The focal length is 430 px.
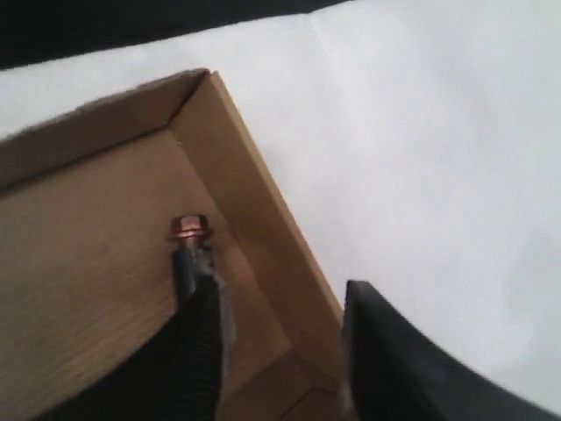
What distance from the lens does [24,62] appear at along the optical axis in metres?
0.21

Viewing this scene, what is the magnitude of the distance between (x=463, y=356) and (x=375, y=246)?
3.51 inches

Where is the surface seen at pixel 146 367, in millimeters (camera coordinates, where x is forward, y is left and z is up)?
(76, 23, -31)

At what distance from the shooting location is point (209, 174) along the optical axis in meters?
0.22

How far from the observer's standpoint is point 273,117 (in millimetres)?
259

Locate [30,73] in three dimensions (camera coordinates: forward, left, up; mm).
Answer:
(208, 119, 56)

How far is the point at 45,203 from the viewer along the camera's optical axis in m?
0.20

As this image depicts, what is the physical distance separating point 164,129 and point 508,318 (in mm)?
255

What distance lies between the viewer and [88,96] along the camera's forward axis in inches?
8.55

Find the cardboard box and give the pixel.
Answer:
[264,219]

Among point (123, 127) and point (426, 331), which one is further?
point (426, 331)

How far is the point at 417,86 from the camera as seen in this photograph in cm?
31.4

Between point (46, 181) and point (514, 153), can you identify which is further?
point (514, 153)

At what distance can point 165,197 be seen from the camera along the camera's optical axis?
0.22 meters

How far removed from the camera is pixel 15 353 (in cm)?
18.4

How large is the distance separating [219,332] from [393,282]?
0.18m

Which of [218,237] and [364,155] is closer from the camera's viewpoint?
[218,237]

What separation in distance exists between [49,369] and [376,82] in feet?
0.82
